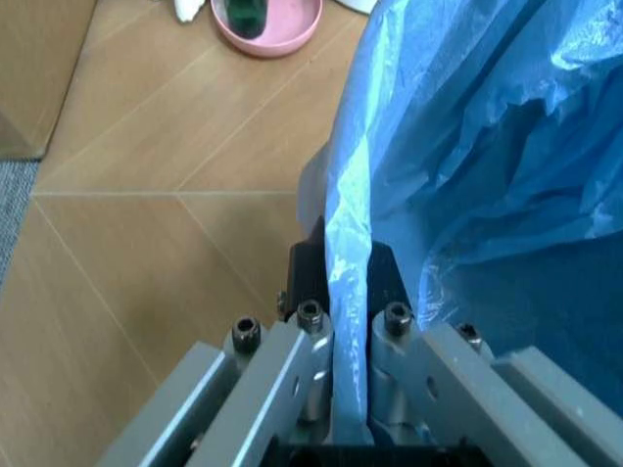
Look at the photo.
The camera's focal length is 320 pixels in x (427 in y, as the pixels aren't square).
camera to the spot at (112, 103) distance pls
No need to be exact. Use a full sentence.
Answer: Measured from the camera, the spot at (112, 103) is 51 cm away.
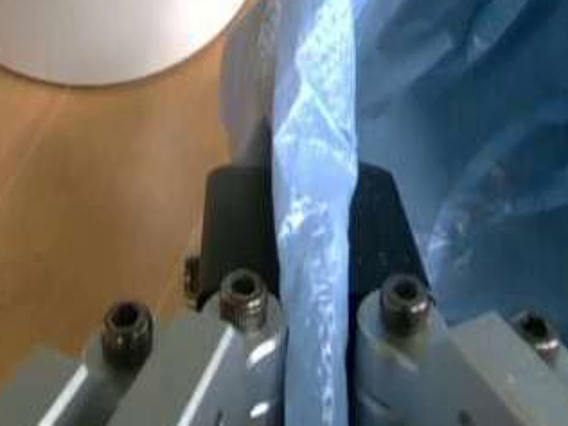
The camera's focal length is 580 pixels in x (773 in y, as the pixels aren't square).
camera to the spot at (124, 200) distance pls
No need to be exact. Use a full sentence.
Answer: Measured from the camera, the spot at (124, 200) is 46 cm away.
